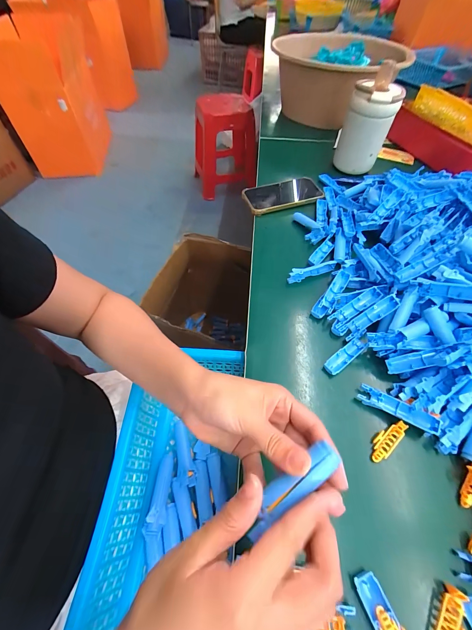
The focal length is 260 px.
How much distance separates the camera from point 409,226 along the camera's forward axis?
1.274 feet

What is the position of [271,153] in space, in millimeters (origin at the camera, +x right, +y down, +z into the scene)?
(108, -490, 787)

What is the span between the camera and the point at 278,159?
0.816 meters

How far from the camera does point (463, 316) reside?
11.70 inches

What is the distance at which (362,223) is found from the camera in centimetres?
42.7

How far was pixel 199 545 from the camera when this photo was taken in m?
0.148

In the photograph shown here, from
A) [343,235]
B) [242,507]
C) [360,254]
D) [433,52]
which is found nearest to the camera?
[242,507]

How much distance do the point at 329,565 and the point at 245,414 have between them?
9.3 cm

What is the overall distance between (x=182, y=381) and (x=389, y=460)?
0.221 metres

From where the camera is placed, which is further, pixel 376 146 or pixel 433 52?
pixel 433 52

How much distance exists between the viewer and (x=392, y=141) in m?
0.629

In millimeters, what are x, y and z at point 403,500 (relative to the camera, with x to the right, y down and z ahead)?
(158, 175, 244)

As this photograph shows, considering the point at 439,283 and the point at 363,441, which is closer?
the point at 363,441

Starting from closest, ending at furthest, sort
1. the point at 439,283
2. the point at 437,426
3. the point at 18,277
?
the point at 18,277, the point at 437,426, the point at 439,283

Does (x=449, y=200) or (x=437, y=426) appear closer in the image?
(x=437, y=426)

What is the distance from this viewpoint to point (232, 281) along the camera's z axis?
102.6 centimetres

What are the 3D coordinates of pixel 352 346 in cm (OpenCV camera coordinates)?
(14.7, 4.0, 32.8)

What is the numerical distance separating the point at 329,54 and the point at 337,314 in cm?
103.9

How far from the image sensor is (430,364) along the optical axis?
285 millimetres

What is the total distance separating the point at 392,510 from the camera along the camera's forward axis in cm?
24.0

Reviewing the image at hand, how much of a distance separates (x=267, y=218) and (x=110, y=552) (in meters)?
0.525

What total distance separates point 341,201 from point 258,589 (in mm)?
557

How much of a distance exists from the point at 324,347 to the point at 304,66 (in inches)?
27.90
